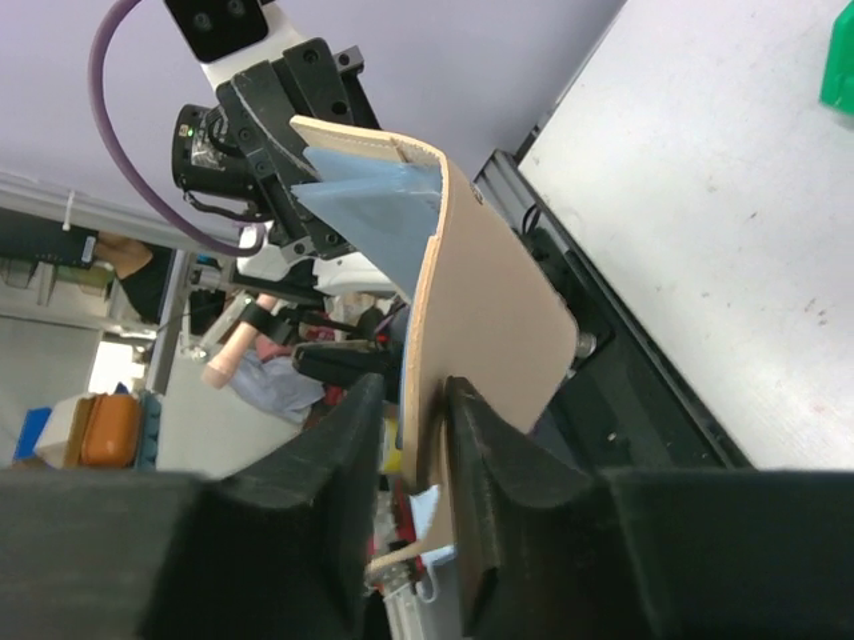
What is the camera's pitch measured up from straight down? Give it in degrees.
58°
